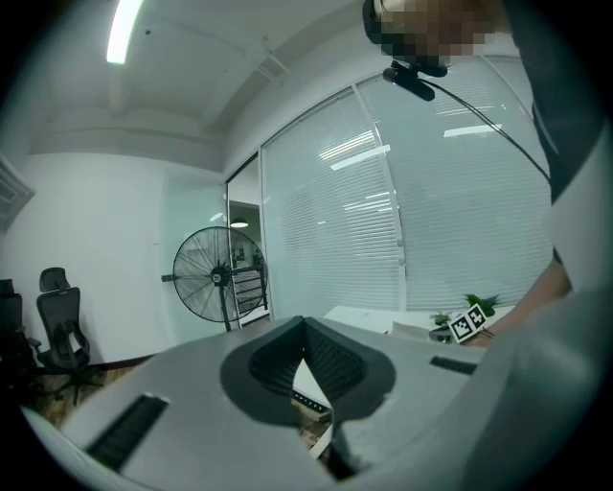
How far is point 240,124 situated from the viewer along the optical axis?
1702mm

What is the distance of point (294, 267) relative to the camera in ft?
3.708

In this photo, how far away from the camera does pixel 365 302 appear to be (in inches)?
31.46

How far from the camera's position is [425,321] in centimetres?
49.8

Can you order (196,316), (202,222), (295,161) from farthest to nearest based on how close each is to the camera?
(202,222) → (196,316) → (295,161)

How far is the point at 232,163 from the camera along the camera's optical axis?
177.4 cm

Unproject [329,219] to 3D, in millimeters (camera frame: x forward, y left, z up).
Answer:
(940, -155, 174)

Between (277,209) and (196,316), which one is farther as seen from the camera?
(196,316)

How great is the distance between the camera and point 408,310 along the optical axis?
0.644 m

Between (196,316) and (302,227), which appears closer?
(302,227)

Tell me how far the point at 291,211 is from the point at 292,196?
12.7 centimetres

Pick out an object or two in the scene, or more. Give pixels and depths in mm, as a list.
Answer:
- black standing fan (217,278): 957 mm

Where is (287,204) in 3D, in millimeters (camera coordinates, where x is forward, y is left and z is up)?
(1165, 154, 337)

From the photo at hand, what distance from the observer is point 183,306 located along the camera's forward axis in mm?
1335

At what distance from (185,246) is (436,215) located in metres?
1.613

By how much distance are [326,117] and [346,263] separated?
1132mm

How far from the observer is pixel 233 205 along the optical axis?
2038mm

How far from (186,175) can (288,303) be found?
6.801 ft
